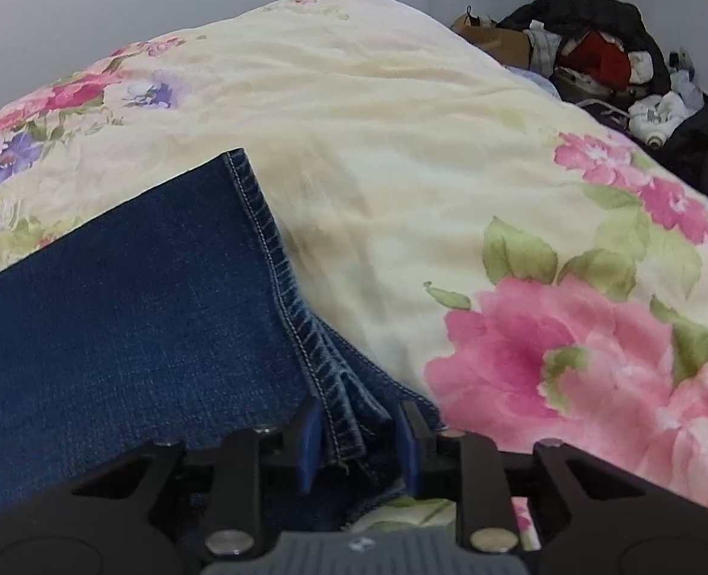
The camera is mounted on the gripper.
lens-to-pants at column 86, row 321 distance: 0.205 metres
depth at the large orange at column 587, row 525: large orange not found
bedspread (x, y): column 428, row 172
